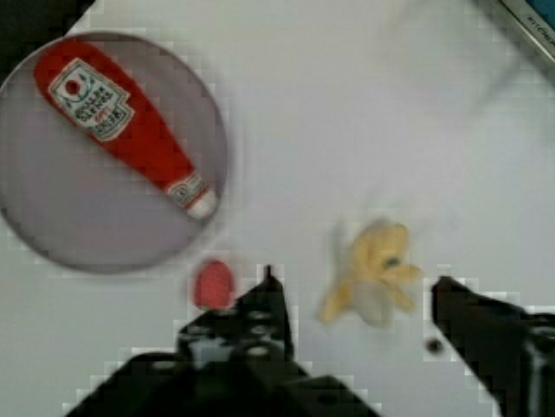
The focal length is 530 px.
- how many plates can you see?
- there is one plate.
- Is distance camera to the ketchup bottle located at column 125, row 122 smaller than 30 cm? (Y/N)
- N
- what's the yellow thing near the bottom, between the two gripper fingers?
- a small yellow plush toy
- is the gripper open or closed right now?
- it's open
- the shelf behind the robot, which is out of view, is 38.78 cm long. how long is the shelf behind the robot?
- 38.78 cm
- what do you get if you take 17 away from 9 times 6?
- 9 times 6 is 54, and taking away 17 leaves 37.
